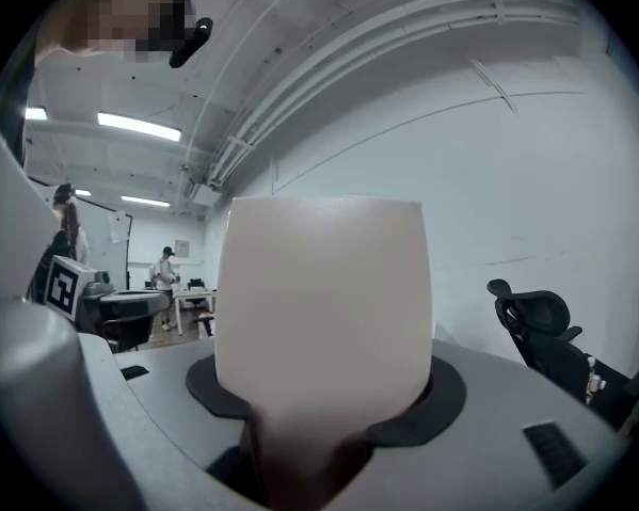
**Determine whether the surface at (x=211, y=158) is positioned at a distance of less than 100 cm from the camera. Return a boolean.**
false

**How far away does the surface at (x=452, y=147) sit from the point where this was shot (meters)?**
The surface at (x=452, y=147) lies at roughly 0.724 m from the camera.

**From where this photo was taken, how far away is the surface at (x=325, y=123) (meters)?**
From the viewpoint of this photo, the surface at (x=325, y=123) is 1.427 m away.

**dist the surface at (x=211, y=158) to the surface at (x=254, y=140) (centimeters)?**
The segment joining the surface at (x=211, y=158) and the surface at (x=254, y=140) has a length of 147.1 cm.

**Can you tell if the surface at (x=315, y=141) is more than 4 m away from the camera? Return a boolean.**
false

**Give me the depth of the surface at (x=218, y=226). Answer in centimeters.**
The depth of the surface at (x=218, y=226) is 354.3 cm.

